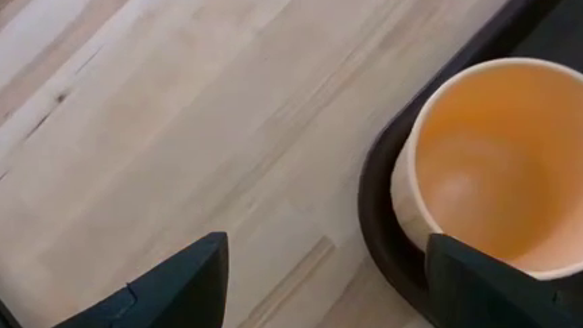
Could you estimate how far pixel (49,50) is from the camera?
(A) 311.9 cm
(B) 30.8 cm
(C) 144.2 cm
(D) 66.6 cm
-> B
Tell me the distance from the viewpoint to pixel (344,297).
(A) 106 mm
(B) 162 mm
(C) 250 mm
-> C
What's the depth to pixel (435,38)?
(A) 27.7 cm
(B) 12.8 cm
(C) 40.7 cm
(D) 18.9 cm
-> A
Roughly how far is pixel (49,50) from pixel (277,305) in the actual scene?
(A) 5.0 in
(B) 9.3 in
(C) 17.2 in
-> B
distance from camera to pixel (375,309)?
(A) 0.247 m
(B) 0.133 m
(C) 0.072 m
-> A
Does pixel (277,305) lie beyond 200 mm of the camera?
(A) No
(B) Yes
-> B
